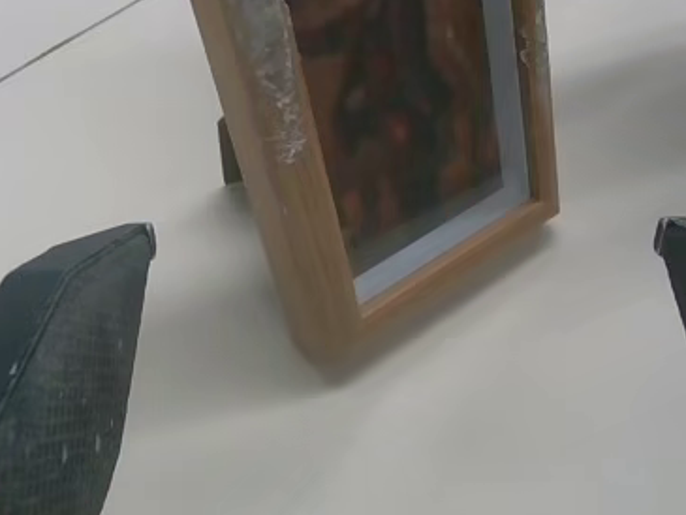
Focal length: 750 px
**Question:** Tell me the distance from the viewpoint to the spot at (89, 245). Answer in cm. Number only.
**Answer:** 8.6

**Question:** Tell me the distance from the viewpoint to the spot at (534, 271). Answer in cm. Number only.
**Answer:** 26.3

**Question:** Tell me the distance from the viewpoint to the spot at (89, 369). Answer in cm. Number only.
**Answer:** 7.7

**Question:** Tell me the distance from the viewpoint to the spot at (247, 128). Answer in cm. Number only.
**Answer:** 19.6

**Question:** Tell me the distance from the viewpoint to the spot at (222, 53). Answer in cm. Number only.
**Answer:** 18.7

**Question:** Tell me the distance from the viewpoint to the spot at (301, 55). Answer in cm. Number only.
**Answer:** 19.7

